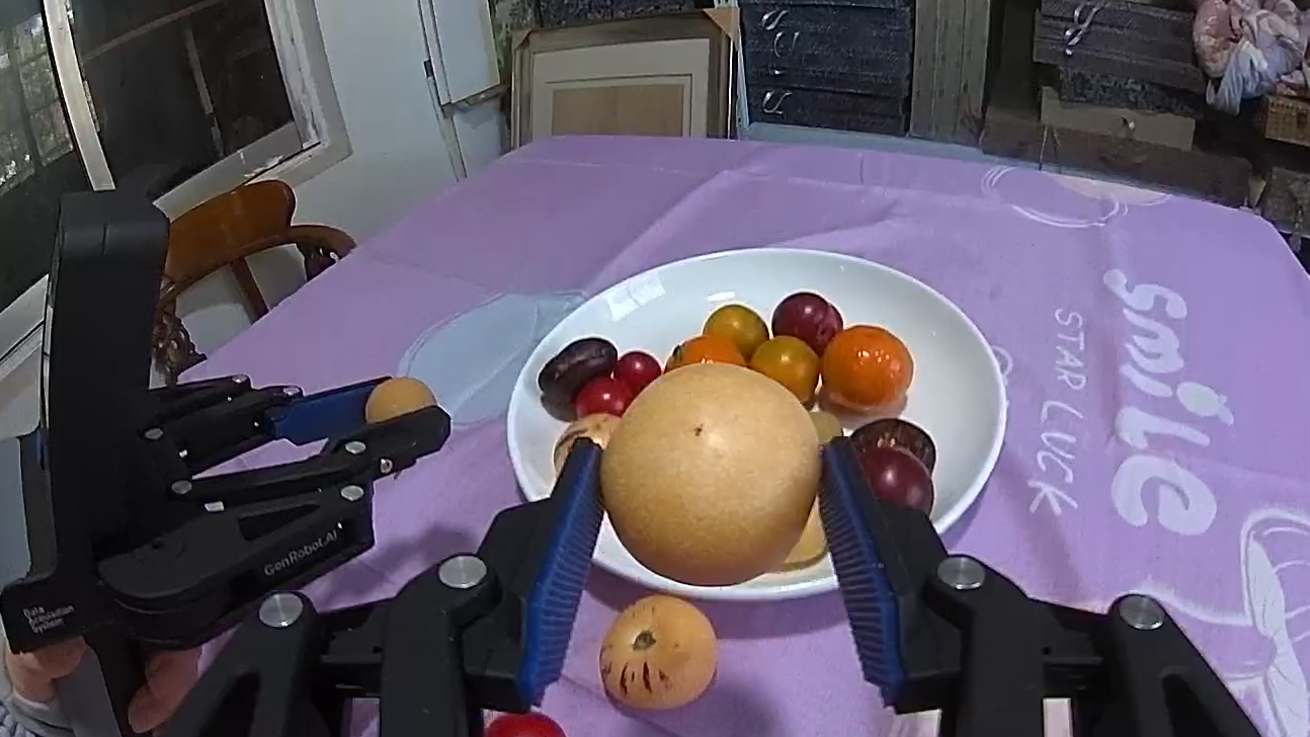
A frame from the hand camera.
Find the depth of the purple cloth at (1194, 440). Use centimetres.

The purple cloth at (1194, 440) sits about 27.2cm away.

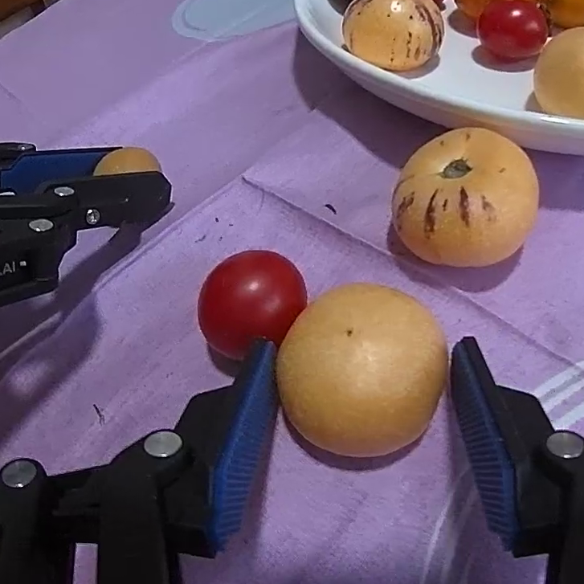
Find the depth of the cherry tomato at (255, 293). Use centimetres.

The cherry tomato at (255, 293) sits about 12.7cm away.

